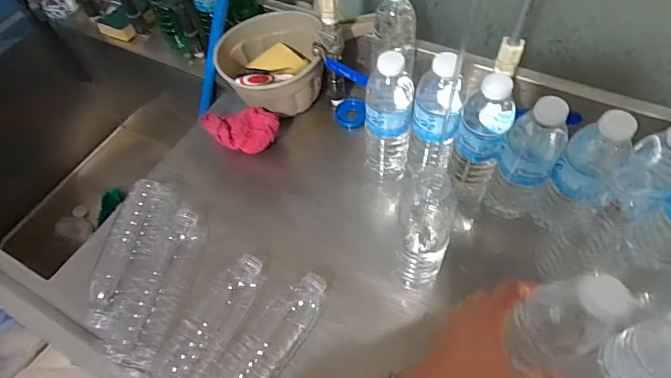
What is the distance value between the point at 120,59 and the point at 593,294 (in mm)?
1310

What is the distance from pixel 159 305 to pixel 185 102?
2.983 ft

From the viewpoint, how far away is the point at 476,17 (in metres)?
0.700

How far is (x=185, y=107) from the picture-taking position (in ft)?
4.410

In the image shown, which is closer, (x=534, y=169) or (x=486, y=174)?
(x=534, y=169)

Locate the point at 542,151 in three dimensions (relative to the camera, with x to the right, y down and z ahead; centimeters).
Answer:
(23.3, -4.3, 47.9)

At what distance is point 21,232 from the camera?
109.1 centimetres

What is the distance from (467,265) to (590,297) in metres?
0.299

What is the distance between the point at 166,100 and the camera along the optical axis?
1333mm

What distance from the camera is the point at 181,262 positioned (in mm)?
600

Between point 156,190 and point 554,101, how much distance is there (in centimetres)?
54.2

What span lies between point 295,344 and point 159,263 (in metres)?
0.213

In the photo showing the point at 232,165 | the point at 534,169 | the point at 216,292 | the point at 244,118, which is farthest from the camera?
the point at 232,165

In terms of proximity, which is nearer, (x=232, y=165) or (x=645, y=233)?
(x=645, y=233)

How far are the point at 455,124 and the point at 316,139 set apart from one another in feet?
0.915

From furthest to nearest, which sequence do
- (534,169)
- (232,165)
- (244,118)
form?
(232,165)
(244,118)
(534,169)

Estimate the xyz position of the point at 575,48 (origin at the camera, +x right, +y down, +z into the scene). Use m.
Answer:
(0.358, -0.209, 0.634)

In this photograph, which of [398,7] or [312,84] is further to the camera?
[312,84]

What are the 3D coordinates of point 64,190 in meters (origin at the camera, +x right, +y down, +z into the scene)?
(-0.723, 0.004, 1.135)

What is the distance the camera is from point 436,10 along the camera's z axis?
0.709 m

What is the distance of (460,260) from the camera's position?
59.0cm

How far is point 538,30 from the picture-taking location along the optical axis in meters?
0.644

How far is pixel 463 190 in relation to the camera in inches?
23.75
